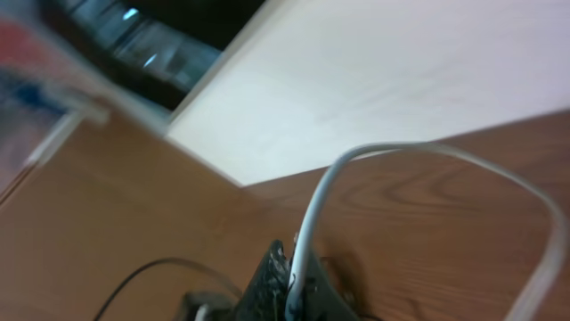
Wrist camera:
farther from camera: the spot at x=354, y=224 or the spot at x=173, y=139?
Answer:
The spot at x=173, y=139
farther from camera: the spot at x=350, y=198 or the spot at x=490, y=134?
Answer:
The spot at x=350, y=198
farther from camera: the spot at x=463, y=254 or the spot at x=235, y=24?
Answer:
The spot at x=235, y=24
From the spot at x=354, y=224, how far is the spot at x=490, y=134?
Answer:
276 millimetres
is the camera less than 1000 millimetres away from the spot at x=489, y=153
Return a boolean.
Answer:
True
Q: distance between the spot at x=463, y=254 and the spot at x=350, y=198?
Answer:
262 millimetres
What distance is there between the spot at x=173, y=139 and the spot at x=489, y=153?
Answer:
901 millimetres
